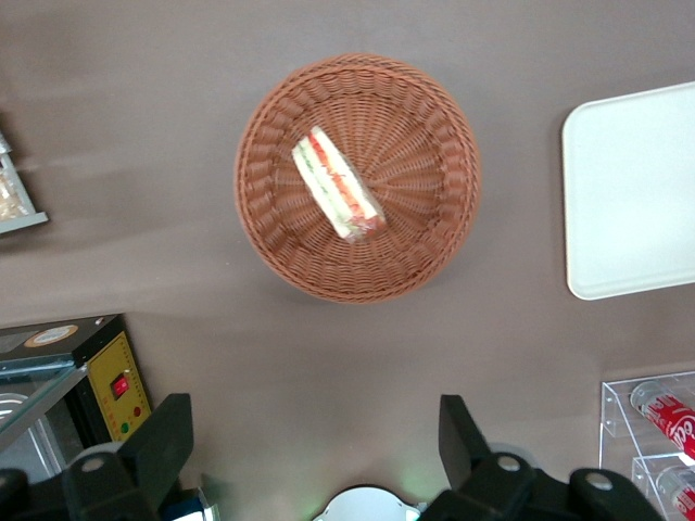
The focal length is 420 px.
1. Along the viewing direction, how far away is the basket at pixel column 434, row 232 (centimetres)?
54.7 centimetres, roughly.
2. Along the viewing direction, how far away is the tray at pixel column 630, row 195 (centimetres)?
55.5 centimetres, roughly.
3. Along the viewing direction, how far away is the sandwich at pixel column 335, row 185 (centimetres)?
46.3 centimetres, roughly.
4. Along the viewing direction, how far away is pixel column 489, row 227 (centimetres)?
57.1 centimetres, roughly.
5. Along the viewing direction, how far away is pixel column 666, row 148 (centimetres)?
53.6 centimetres, roughly.
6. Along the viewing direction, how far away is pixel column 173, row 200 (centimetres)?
56.3 centimetres, roughly.
